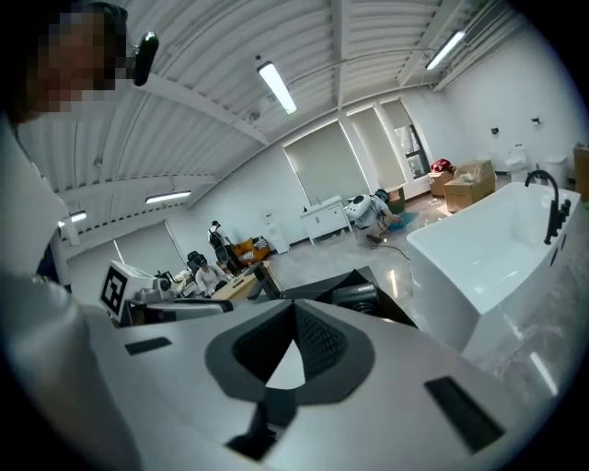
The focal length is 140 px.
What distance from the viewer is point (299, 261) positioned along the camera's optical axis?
2784 millimetres

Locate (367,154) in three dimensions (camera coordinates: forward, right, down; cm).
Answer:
(293.9, 179.9, -191.8)

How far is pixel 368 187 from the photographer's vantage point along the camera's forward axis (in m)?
3.19

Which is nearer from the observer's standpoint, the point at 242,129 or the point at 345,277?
the point at 345,277

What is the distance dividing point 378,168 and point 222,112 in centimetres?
349.0

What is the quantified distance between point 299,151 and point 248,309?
3.83 m

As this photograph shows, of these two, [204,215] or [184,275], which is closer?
[184,275]

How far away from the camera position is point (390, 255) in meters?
1.60

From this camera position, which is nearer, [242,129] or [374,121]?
[242,129]

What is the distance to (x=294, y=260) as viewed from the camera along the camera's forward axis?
2.95 metres

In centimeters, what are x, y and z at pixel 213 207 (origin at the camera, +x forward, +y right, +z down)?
(406.9, -262.2, -77.3)

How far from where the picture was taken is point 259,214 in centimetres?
385.3

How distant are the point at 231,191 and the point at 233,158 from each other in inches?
38.41

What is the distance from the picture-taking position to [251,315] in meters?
0.08

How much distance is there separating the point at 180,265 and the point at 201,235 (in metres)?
1.24

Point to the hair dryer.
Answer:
(354, 296)

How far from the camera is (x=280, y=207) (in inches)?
145.70

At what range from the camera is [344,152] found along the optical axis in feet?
10.12
